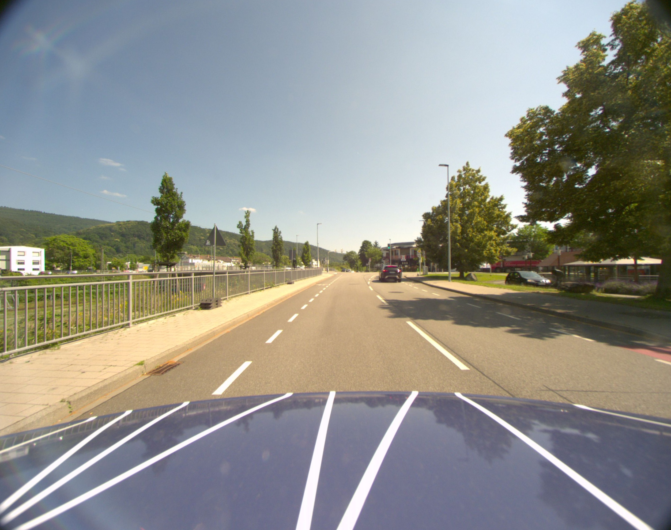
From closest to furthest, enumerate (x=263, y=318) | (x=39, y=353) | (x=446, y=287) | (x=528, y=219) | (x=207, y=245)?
(x=39, y=353), (x=263, y=318), (x=207, y=245), (x=528, y=219), (x=446, y=287)

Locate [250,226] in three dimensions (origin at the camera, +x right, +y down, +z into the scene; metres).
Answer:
(-5.83, -2.62, 16.70)

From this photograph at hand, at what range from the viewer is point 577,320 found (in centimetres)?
682

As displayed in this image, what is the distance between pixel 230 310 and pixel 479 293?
1251cm

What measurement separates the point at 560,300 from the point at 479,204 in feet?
55.3

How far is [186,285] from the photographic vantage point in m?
7.95

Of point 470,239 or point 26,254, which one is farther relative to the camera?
point 26,254

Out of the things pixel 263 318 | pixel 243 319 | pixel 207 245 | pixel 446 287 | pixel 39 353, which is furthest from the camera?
pixel 446 287

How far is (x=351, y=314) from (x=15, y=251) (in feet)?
398

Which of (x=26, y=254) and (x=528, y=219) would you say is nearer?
(x=528, y=219)

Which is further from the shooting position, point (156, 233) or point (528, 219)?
point (528, 219)

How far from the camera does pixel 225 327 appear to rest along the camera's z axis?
21.4ft

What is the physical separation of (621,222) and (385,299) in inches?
339

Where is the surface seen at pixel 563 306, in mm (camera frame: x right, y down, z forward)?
(8163, 1496, 8820)

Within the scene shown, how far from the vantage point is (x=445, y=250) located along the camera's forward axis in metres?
26.4

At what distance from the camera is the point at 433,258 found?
28.5 m

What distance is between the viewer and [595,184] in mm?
8290

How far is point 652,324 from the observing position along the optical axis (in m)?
6.16

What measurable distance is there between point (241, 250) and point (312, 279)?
14646mm

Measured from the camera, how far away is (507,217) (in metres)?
27.0

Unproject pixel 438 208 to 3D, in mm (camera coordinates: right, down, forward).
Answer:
(12279, -6755, 29443)

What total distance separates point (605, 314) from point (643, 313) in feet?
3.29

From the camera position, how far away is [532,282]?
19.2 m
